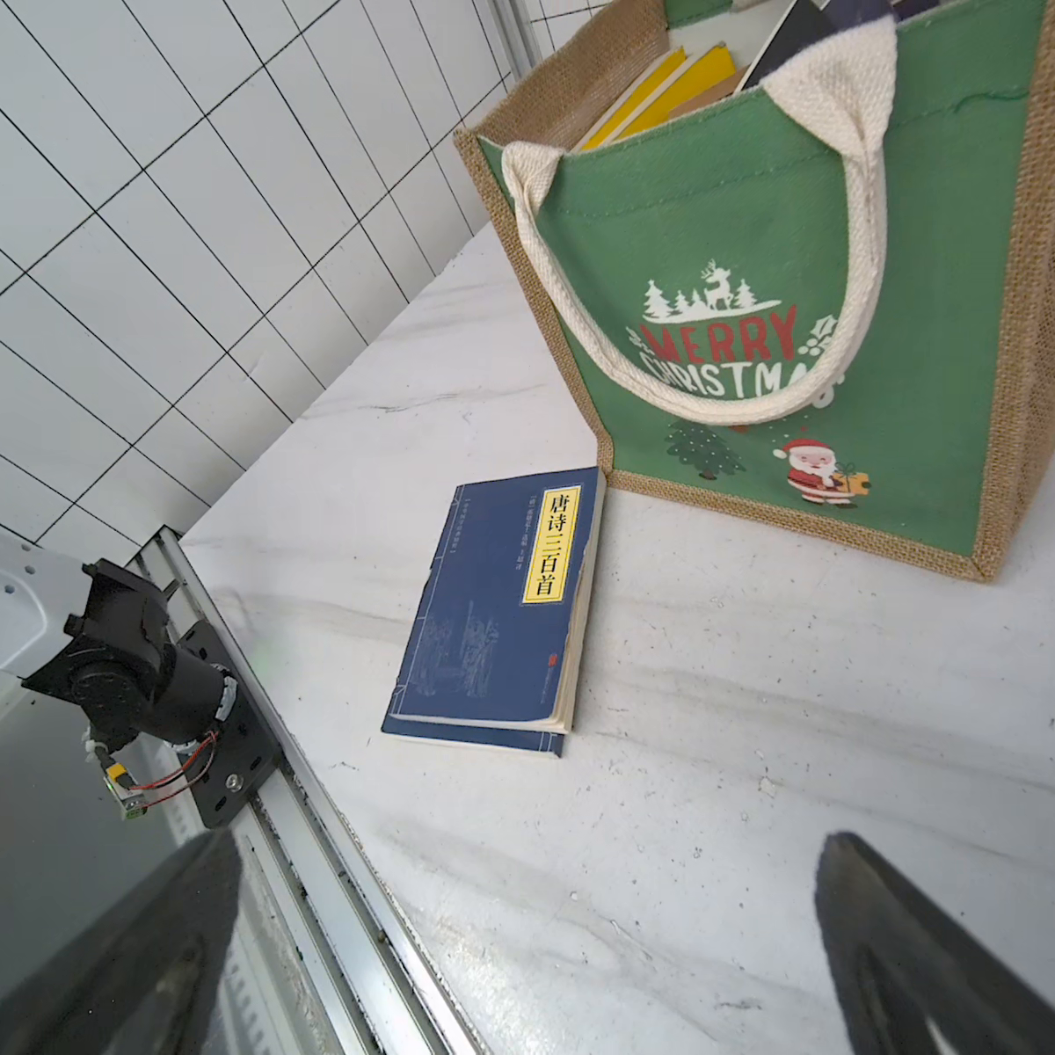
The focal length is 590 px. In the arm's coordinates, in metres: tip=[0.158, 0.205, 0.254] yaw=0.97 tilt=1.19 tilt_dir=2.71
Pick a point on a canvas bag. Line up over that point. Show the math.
Canvas bag: pixel (783, 301)
Going straight down, the gripper lands at: (735, 987)
Gap right in the image: about 0.087 m
Gap up in the image: about 0.205 m
Image right, in the arm's axes = (cos(yaw), sin(yaw)) = (cos(0.97), sin(0.97)) = (0.565, 0.825)
Image up, in the arm's axes = (-sin(yaw), cos(yaw)) = (-0.825, 0.565)
Move = gap right * image right + gap up * image up = 0.087 * (0.565, 0.825) + 0.205 * (-0.825, 0.565) = (-0.120, 0.188) m
New position = tip + move = (0.158, 0.205) + (-0.120, 0.188) = (0.038, 0.393) m
Length of the move = sqrt((-0.120)^2 + 0.188^2) = 0.223 m
Lined up already (within 0.02 m)? 0.223 >= 0.02, so no
